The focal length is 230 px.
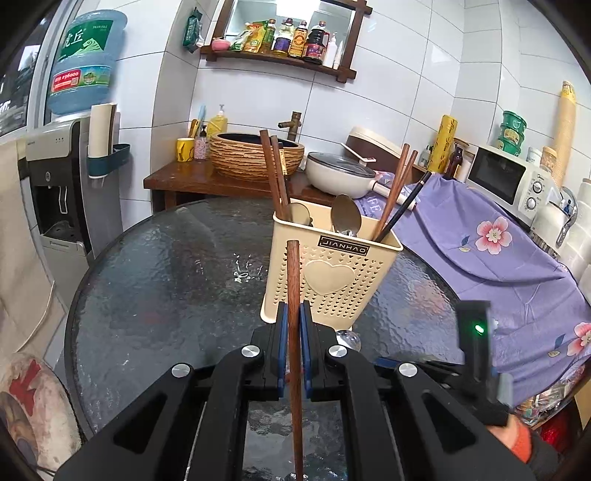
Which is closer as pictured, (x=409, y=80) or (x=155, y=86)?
(x=155, y=86)

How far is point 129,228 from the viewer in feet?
1.325

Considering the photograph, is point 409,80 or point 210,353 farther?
point 409,80

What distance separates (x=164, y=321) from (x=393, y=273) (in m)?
0.463

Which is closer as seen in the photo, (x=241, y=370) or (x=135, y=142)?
(x=241, y=370)

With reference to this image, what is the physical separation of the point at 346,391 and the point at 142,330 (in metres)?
0.287

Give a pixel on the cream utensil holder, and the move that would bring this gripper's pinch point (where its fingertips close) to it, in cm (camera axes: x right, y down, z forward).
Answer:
(332,273), offset (4.2, -0.7, 11.7)

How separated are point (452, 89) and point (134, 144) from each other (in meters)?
1.759

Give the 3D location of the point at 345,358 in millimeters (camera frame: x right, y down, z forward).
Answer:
(18, 39, 74)

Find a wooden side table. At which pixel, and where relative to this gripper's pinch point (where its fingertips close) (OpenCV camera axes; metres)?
[207,177], offset (-0.323, -0.296, 0.631)

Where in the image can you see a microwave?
(513, 181)

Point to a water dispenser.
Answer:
[59, 192]

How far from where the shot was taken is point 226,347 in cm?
25.5

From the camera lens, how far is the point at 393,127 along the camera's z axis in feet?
3.543

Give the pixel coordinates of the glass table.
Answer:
(166, 281)

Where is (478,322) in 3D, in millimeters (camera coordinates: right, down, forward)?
(138, 55, 123)

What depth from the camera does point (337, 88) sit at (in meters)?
0.951

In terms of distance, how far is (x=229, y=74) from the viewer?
852 millimetres

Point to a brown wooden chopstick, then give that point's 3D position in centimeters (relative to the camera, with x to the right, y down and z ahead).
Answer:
(294,281), at (-0.1, 1.9, 13.1)

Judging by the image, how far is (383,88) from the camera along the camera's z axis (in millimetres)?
948

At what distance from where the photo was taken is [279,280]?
0.261 metres

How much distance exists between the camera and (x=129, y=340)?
21.5 centimetres

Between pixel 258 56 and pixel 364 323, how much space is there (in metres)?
1.131
